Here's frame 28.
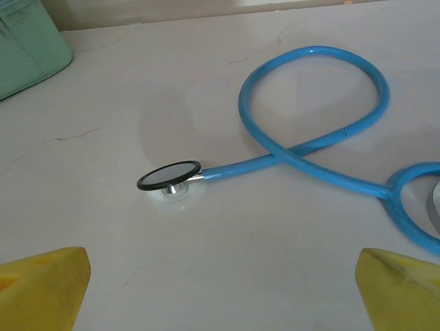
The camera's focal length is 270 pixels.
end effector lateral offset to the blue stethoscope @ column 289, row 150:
0.049 m to the right
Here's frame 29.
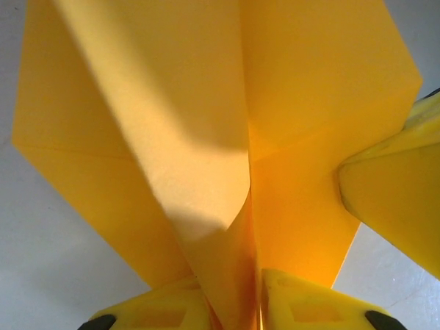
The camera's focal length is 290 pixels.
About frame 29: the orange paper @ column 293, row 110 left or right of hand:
right
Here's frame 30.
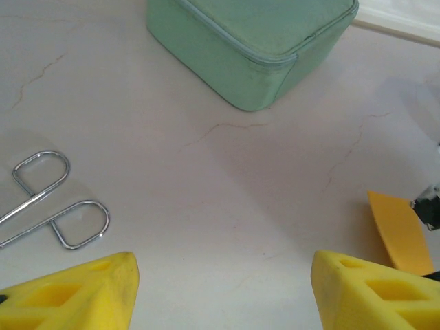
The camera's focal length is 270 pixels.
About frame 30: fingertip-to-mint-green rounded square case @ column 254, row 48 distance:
0.253 m
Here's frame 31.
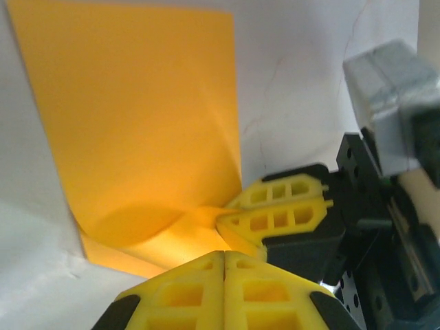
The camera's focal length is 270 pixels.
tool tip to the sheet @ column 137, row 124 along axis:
0.052 m
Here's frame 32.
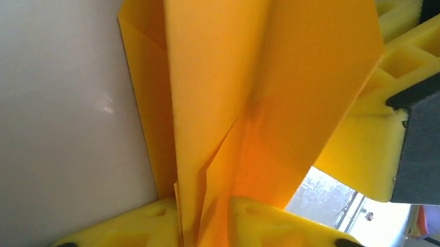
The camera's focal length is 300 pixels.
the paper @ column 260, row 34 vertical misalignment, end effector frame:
0.053 m up
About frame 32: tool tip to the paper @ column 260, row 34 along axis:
0.012 m
